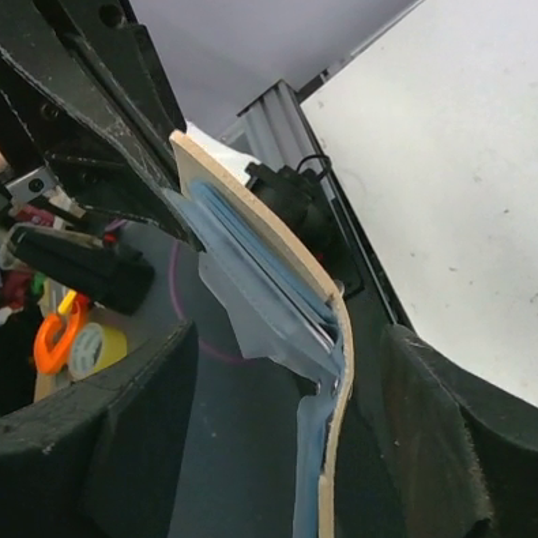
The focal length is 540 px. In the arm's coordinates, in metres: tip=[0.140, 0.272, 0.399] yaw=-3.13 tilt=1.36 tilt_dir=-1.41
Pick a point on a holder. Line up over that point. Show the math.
Holder: pixel (324, 352)
Spot straight below the gripper: (287, 335)
Offset right in the image ≈ 0.016 m
Offset up in the image ≈ -0.008 m
Image right, in the arm's axes = (cos(yaw), sin(yaw)) = (cos(-3.13), sin(-3.13)) = (-1.000, -0.012)
Image up, in the arm's axes = (-sin(yaw), cos(yaw)) = (0.012, -1.000)
Move = offset right · image right + offset up · image up = 0.016 · (-1.000, -0.012) + (-0.008) · (0.012, -1.000) = (-0.016, 0.008) m
Target = tip + move = (0.140, 0.272) + (-0.016, 0.008) = (0.124, 0.280) m
Length of the move = √((-0.016)² + 0.008²) = 0.018 m
Already lined up (within 0.02 m)? 0.018 < 0.02, so yes
